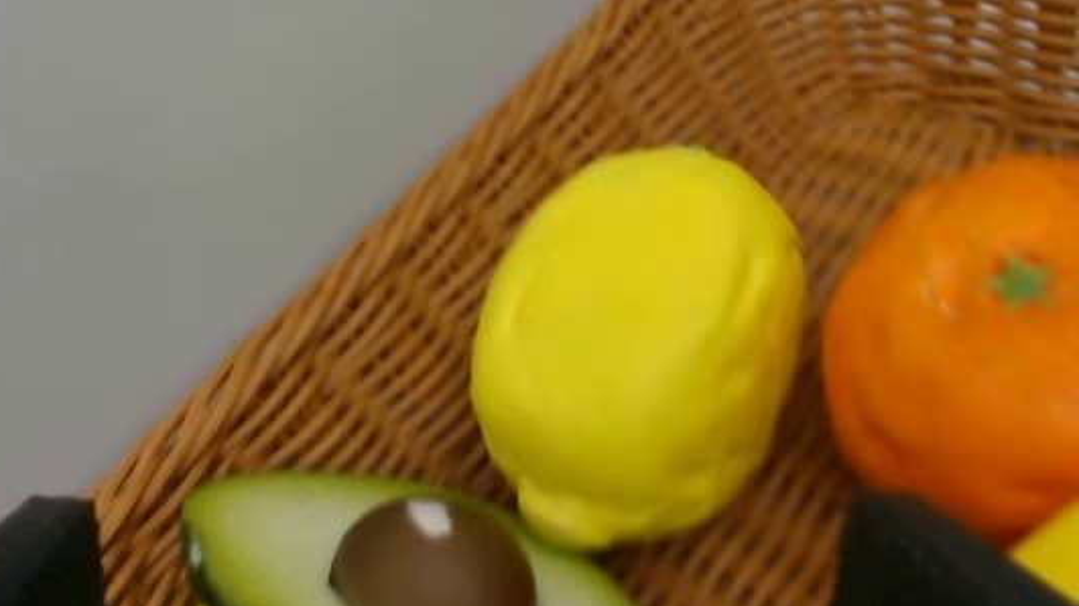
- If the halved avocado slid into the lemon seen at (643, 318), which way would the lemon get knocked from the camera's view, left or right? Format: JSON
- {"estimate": "right"}
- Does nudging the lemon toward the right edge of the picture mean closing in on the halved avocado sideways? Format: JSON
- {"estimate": "no"}
